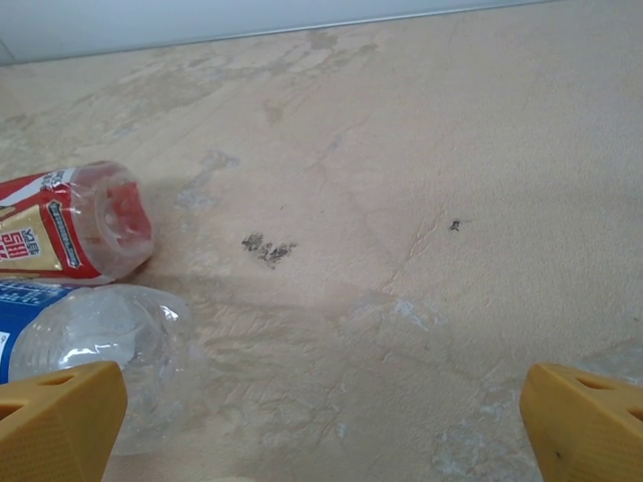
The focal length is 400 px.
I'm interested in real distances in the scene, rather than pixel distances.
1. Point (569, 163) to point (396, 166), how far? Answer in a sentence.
It comes to 9.3 cm.
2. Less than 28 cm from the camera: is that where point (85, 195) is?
Yep.
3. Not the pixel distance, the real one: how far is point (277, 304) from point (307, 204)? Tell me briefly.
Around 6.7 cm.
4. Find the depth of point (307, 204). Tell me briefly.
Roughly 23.2 cm from the viewpoint.
